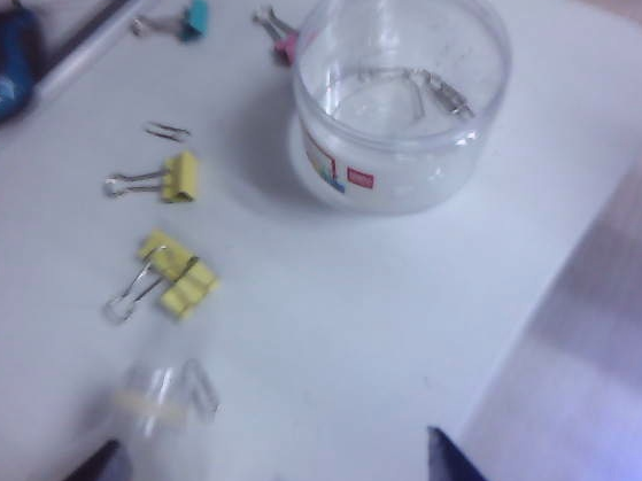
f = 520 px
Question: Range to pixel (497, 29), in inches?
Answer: Looks like 9.5 in.

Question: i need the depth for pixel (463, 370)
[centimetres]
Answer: I'd say 24.2 cm.

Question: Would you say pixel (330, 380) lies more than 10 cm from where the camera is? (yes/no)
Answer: yes

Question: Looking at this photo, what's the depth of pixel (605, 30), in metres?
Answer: Looks like 0.317 m.

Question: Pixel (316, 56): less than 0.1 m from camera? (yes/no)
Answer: no

